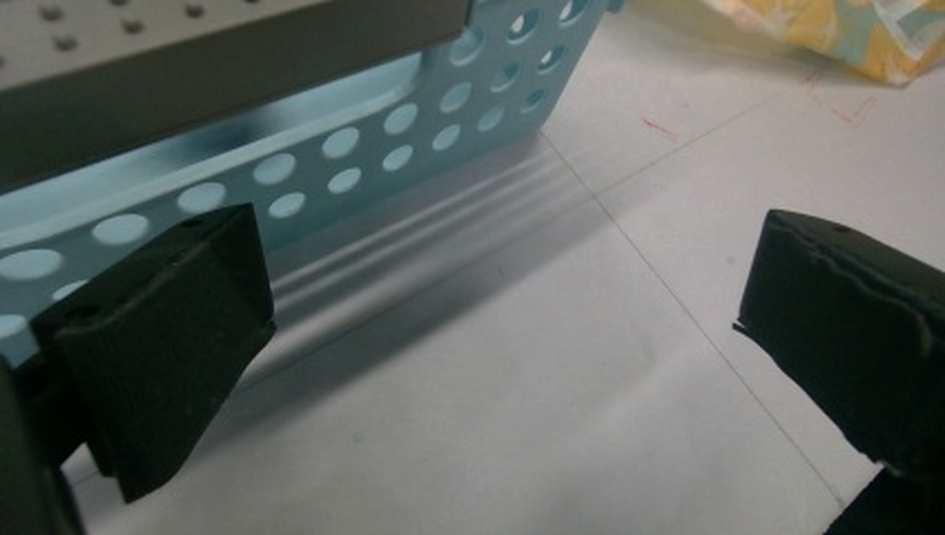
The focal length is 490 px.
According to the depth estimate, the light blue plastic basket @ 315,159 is 0.11 m from the camera.
